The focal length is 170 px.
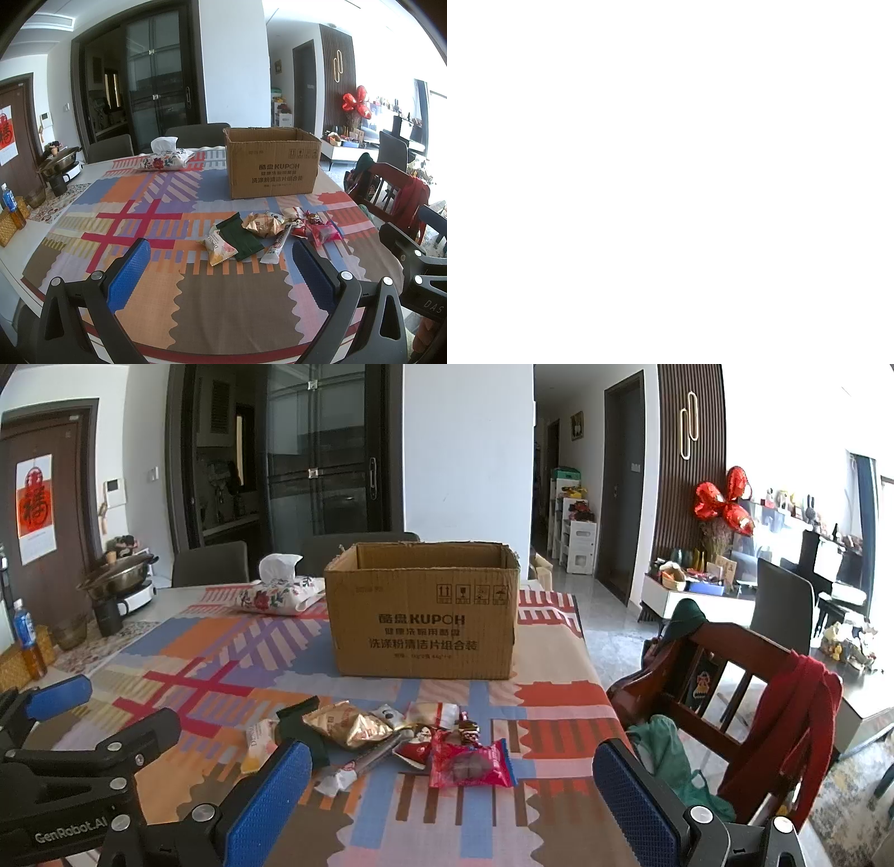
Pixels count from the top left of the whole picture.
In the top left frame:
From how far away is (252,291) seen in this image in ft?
0.738

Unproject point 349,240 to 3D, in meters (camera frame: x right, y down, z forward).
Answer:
(0.270, 0.105, 0.276)

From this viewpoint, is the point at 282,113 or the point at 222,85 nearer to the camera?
the point at 222,85

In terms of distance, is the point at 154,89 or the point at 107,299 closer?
the point at 107,299

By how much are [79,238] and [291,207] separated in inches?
21.80

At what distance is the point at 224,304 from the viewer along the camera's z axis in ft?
0.691

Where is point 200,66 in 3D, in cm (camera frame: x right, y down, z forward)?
(-17.9, -109.3, 121.9)

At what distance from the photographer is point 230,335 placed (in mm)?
168

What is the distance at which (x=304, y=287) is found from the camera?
217mm

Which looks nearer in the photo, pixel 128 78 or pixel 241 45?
pixel 241 45

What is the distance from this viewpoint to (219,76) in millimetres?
1283

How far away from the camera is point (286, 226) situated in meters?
0.314

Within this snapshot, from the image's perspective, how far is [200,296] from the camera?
0.223 meters

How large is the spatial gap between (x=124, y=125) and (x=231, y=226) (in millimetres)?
2949

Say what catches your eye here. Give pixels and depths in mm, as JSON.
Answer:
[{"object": "long white stick pack", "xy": [276, 247], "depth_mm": 272}, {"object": "patchwork tablecloth", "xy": [134, 221], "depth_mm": 381}, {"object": "dark green pouch", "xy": [239, 238], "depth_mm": 301}, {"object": "floral tissue holder", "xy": [164, 161], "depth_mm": 601}, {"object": "crumpled gold bag", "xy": [263, 224], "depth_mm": 303}, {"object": "pale packet", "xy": [218, 247], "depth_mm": 279}]

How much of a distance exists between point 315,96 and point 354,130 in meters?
0.879

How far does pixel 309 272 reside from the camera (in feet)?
0.262

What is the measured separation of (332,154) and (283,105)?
2.090 metres
